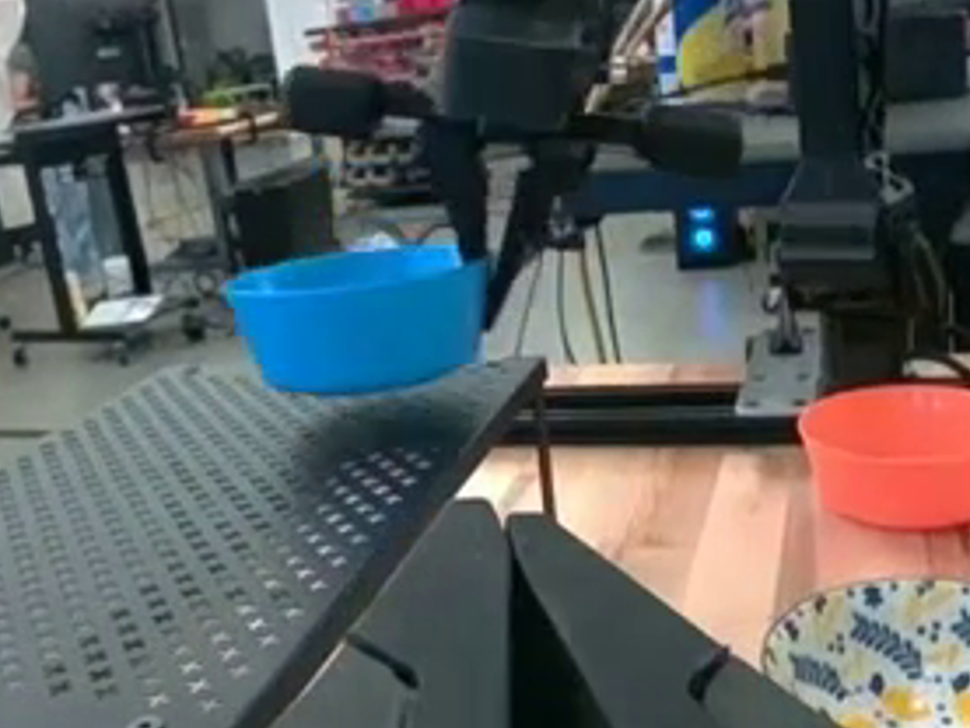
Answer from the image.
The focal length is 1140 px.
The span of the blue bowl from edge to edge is 10.9 centimeters.
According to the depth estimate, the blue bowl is 48.7 centimeters from the camera.
